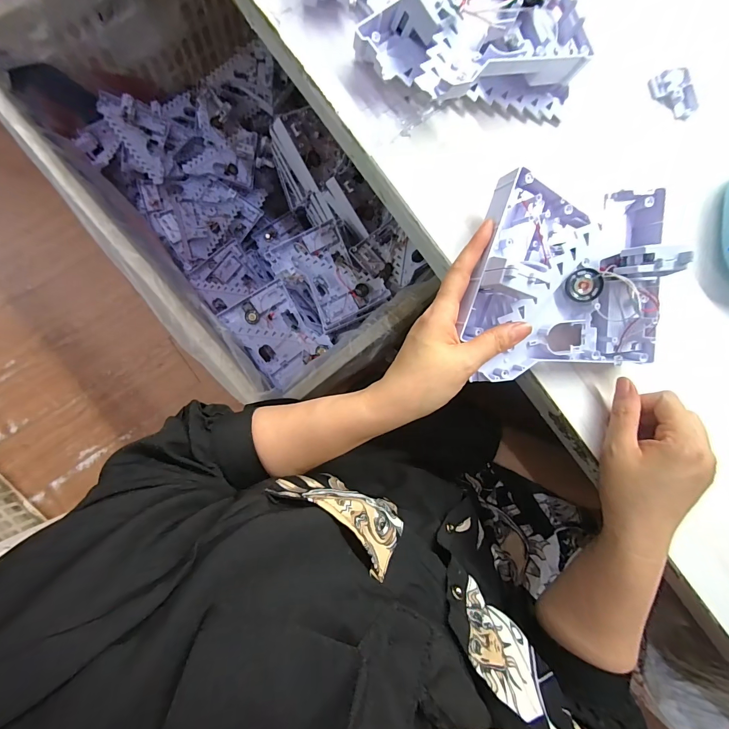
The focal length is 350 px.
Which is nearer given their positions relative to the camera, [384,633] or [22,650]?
[22,650]

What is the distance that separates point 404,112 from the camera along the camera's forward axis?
12.09 inches

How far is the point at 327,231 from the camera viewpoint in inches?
25.59

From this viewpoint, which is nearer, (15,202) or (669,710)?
(669,710)

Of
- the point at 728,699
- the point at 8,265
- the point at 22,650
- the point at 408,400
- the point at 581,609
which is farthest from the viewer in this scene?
the point at 8,265

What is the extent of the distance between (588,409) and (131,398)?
1.030 m

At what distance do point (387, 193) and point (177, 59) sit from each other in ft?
2.870

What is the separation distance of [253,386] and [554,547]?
506 mm

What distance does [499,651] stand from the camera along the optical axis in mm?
239

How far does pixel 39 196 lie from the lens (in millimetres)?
953

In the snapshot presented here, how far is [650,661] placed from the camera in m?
0.505

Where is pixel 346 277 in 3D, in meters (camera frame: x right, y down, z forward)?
(-0.035, -0.164, 0.650)

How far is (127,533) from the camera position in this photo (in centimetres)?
16.6

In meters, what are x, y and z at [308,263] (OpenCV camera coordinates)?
(-0.105, -0.188, 0.643)

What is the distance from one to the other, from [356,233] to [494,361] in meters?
0.493

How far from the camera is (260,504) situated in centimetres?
20.9

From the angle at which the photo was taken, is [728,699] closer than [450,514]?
No

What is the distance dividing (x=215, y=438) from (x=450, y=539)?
24.4cm

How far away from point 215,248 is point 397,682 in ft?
2.859

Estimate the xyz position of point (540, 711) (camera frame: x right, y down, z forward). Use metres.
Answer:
(0.114, 0.226, 0.228)

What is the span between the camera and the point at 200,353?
57.4cm

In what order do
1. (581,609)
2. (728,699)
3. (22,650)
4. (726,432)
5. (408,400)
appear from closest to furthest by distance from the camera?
(22,650), (408,400), (581,609), (728,699), (726,432)

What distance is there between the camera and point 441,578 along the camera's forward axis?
10.68 inches
